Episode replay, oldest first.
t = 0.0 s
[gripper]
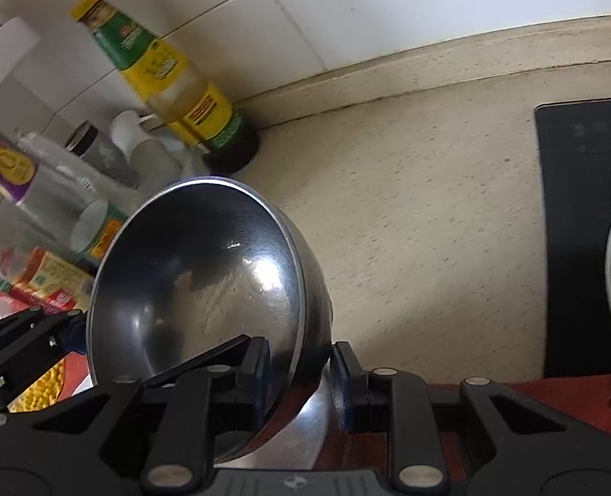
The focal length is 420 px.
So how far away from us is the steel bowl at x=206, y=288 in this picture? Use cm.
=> The depth is 18.1 centimetres.
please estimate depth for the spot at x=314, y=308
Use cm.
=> It's about 13.0 centimetres away.
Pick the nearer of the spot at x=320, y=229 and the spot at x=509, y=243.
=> The spot at x=509, y=243 is nearer the lens.
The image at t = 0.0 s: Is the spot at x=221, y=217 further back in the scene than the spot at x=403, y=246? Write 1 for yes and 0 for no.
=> 0
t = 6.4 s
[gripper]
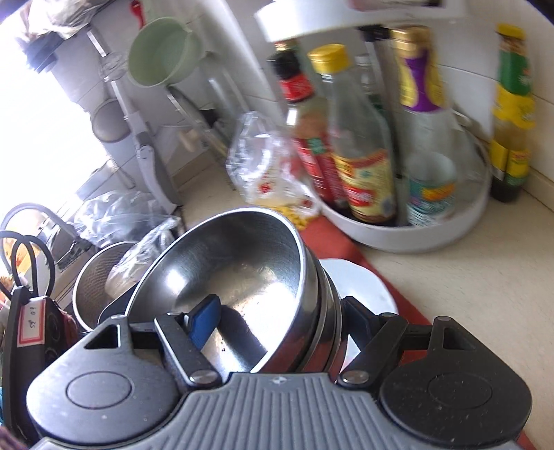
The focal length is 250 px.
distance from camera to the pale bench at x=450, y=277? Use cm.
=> 26.9 centimetres from the camera.
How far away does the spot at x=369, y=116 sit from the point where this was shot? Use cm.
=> It's about 21.6 centimetres away.
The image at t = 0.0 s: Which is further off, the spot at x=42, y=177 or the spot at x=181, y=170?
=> The spot at x=181, y=170 is the more distant one.
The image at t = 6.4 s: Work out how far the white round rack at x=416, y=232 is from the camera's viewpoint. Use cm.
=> Around 27.2 centimetres.
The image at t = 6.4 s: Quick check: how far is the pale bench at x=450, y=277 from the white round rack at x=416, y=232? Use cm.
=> approx 7.8 centimetres
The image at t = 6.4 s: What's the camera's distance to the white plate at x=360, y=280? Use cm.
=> Roughly 29.8 centimetres.
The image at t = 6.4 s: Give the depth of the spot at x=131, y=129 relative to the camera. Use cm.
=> It's about 47.9 centimetres away.
